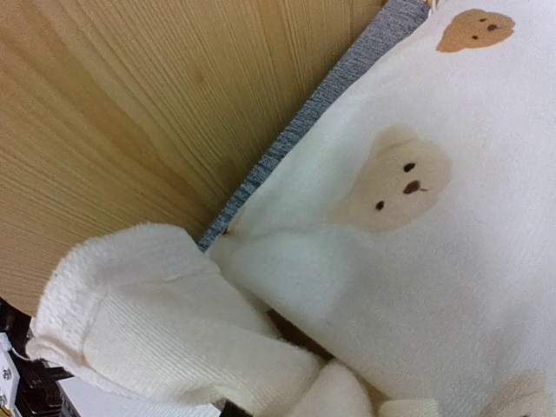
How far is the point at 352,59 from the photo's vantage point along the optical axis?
0.199 m

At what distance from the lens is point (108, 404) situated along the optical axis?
220 mm

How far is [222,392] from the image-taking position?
2.41 inches

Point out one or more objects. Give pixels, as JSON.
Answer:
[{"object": "headboard", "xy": [130, 104]}]

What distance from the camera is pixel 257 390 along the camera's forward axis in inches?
2.41

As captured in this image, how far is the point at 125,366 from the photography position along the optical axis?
0.198 ft

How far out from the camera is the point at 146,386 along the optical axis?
0.060 metres

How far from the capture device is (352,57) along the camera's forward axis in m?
0.199

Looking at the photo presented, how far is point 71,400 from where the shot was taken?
22.7 cm
